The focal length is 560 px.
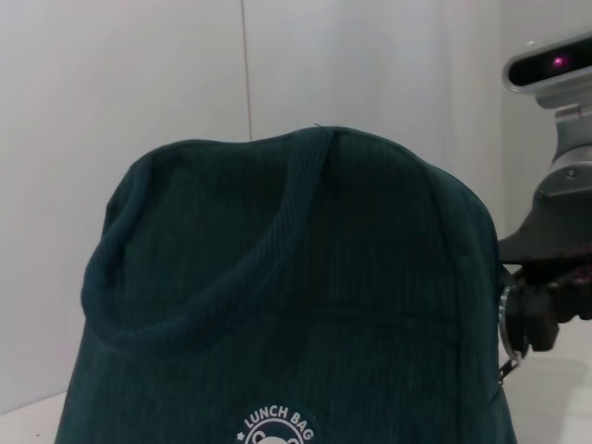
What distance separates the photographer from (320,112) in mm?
854

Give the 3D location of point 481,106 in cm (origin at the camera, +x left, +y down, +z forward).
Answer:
(-49.0, -30.2, 145.1)

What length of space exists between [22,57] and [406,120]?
2.497ft

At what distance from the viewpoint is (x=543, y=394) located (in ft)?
1.815

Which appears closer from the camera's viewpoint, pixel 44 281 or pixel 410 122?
pixel 44 281

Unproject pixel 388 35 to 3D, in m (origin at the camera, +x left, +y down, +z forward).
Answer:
(-0.181, -0.347, 1.037)

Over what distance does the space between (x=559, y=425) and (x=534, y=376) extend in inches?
4.35

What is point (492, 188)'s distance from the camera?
1.528 meters

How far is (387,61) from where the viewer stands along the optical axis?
1029 millimetres

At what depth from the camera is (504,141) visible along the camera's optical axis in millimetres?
1602

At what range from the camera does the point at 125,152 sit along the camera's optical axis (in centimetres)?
57.2

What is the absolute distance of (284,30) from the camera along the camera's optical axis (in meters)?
0.785

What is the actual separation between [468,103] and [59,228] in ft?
3.651

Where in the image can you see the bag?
(278, 306)

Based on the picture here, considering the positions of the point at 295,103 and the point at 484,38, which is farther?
the point at 484,38

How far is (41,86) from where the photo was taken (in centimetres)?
50.2

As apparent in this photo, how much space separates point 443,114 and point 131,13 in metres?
0.832
